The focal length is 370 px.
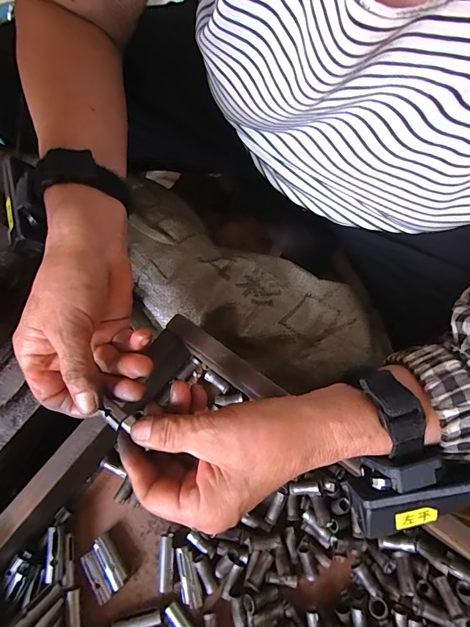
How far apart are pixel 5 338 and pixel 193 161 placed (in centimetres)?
39.1

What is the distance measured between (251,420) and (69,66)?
0.932ft

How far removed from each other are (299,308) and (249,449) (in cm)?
18.6

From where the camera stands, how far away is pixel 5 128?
1.292 ft

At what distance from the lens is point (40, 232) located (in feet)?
0.918

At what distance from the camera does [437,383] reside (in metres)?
0.221

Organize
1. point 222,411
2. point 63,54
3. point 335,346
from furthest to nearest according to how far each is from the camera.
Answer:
1. point 335,346
2. point 63,54
3. point 222,411

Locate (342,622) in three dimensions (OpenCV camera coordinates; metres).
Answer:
(0.076, 0.219, 0.263)

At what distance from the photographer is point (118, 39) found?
322mm

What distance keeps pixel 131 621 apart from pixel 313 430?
20.9 cm

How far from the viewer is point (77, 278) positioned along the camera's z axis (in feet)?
0.763

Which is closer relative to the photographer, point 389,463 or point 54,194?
point 389,463

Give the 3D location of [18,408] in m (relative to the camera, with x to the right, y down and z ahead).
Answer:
(-0.179, 0.078, 0.306)

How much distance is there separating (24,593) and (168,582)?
104 mm

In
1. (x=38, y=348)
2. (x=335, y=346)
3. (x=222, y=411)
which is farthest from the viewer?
(x=335, y=346)

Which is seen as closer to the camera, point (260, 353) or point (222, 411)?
point (222, 411)

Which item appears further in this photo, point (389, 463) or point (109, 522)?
point (109, 522)

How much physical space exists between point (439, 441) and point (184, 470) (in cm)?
15.9

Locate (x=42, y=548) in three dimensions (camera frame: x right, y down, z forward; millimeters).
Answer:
(-151, 184, 291)

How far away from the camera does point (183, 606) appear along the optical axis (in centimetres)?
27.7

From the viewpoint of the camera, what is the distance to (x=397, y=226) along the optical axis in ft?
1.092

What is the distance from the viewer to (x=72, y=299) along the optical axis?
0.756 ft

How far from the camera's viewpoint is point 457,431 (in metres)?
0.216
